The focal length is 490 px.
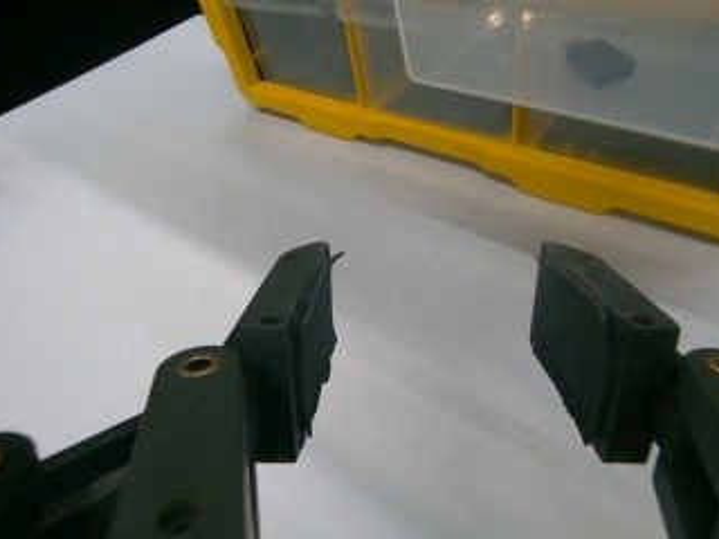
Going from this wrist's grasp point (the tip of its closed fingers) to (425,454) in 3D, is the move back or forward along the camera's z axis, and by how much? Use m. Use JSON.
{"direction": "forward", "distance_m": 0.091}

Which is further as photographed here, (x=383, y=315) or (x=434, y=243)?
(x=434, y=243)

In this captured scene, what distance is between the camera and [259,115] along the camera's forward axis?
434 millimetres

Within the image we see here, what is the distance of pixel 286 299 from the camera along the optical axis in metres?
0.084

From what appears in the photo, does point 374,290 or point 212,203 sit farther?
point 212,203

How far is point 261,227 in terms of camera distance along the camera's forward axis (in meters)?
0.326

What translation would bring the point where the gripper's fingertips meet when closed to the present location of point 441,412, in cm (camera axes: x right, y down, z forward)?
(1.9, 5.7, 10.2)

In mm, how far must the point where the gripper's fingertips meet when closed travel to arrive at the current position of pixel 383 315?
146

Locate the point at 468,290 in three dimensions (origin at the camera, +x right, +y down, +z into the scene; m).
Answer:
(0.058, 0.011, 0.257)

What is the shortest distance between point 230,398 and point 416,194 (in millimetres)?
269

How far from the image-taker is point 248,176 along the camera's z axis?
1.217 feet

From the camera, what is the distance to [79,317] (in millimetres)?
298

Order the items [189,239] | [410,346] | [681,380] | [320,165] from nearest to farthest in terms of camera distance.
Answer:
[681,380] → [410,346] → [189,239] → [320,165]

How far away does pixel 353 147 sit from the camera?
37.3cm

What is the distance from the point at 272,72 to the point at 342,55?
0.296 feet

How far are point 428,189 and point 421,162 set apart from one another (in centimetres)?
3.2

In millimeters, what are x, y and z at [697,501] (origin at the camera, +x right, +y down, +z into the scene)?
(46, 32, 63)

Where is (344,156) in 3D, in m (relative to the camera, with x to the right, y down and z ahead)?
(-0.010, -0.085, 0.368)

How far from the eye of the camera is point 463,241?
283 millimetres

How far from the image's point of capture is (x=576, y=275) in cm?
8.8

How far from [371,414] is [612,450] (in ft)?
0.491

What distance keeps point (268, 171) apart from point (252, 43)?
11.8cm

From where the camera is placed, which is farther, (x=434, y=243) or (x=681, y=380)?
(x=434, y=243)

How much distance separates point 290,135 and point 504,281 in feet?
0.748

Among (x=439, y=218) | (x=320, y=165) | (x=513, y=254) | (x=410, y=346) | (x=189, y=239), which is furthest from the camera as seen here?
(x=320, y=165)

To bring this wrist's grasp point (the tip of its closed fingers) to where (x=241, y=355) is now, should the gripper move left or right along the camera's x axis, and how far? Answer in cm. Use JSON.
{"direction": "left", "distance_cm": 3.5}

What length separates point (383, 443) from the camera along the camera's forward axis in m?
0.209
